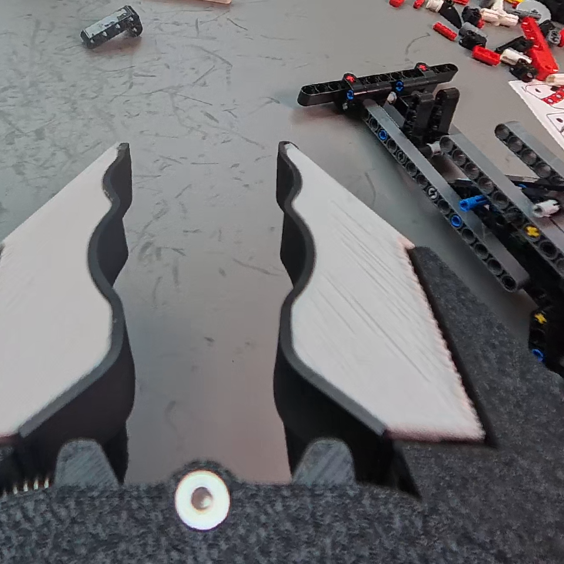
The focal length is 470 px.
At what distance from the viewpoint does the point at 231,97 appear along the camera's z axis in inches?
9.10

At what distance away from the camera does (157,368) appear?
17.1 centimetres

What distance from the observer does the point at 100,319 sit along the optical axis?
0.251 feet

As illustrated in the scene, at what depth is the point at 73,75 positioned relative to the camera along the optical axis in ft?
0.68

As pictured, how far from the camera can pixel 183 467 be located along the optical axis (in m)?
0.16

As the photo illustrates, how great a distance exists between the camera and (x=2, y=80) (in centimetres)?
19.4

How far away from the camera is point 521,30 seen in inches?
13.12
